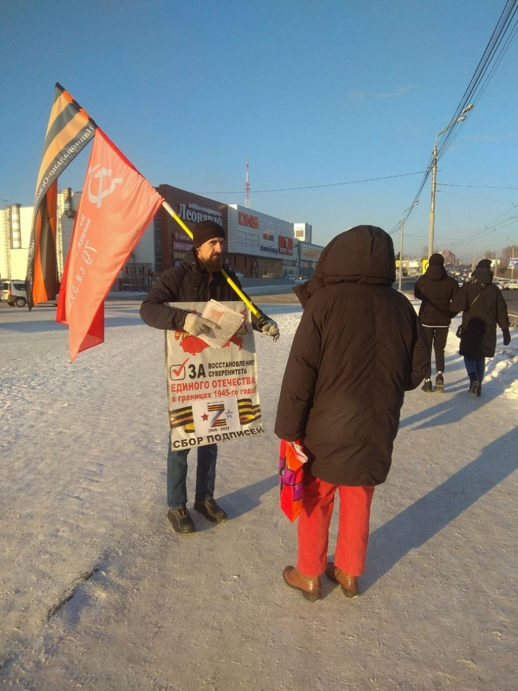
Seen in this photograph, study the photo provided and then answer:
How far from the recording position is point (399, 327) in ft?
7.35

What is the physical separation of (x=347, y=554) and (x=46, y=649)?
1.51 metres

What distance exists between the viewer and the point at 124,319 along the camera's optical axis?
18641 mm

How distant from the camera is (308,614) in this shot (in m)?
2.37

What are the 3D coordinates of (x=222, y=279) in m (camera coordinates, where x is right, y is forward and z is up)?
(-0.25, 3.22, 0.46)

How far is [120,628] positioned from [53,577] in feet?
1.93

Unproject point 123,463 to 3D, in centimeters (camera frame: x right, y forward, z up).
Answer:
(-122, 414, -106)

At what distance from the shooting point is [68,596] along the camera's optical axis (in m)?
2.44

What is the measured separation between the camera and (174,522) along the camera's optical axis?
309 centimetres

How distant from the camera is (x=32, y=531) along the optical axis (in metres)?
3.03

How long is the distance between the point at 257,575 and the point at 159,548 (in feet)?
2.17

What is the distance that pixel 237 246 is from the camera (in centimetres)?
5616

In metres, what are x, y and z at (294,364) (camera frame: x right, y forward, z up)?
(0.17, 2.23, -0.09)

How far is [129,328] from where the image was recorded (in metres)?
15.4

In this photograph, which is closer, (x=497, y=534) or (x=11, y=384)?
(x=497, y=534)

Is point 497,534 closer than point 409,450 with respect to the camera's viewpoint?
Yes

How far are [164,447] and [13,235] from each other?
44.3m

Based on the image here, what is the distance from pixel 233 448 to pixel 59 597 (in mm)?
2328

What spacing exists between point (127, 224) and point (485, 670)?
317 cm

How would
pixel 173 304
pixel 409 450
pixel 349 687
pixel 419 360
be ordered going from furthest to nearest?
pixel 409 450, pixel 173 304, pixel 419 360, pixel 349 687

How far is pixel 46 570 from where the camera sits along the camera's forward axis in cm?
264

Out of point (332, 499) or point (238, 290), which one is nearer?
point (332, 499)

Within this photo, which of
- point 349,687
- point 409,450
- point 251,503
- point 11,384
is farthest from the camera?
point 11,384
